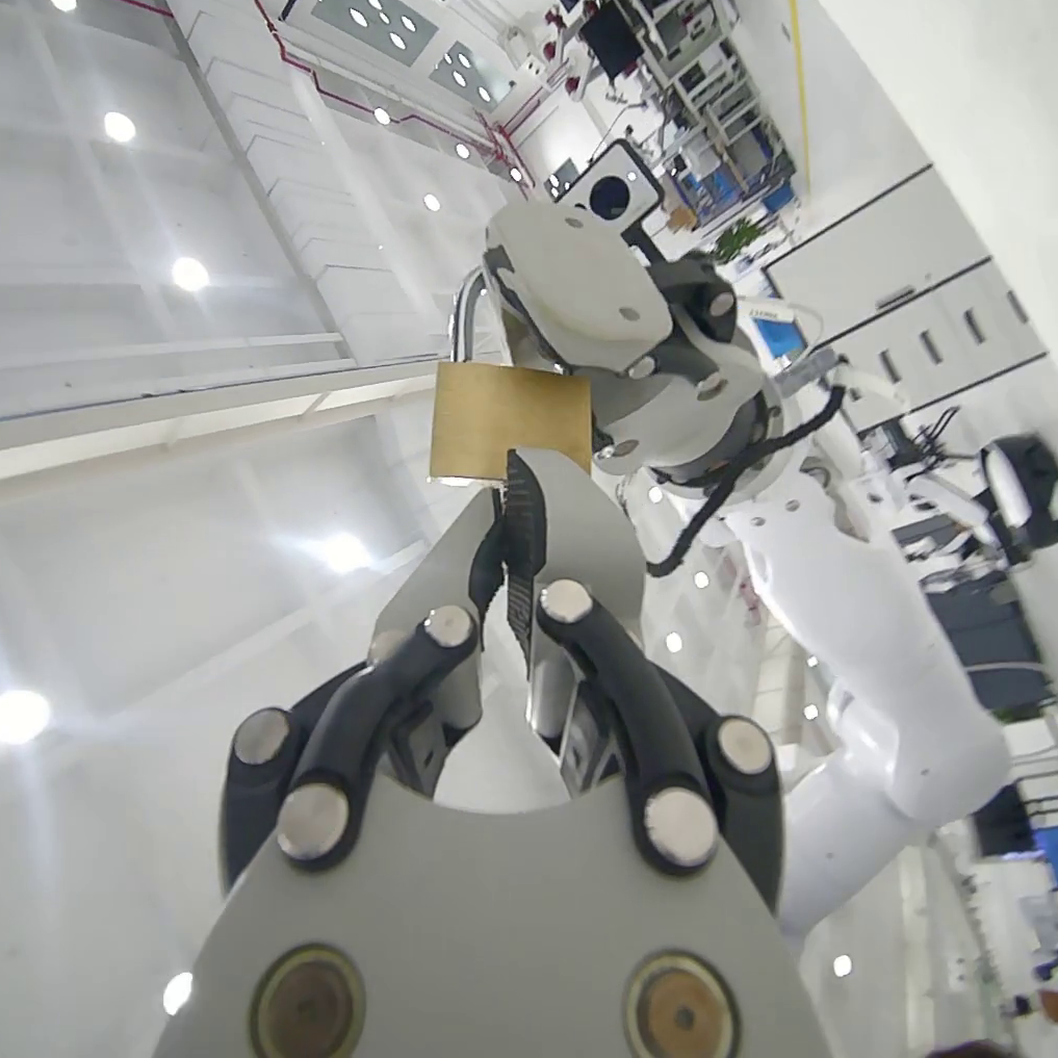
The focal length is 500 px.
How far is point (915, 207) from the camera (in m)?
1.54
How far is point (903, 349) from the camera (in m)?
1.66
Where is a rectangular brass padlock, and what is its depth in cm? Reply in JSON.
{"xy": [511, 417], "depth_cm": 14.3}
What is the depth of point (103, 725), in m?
2.17
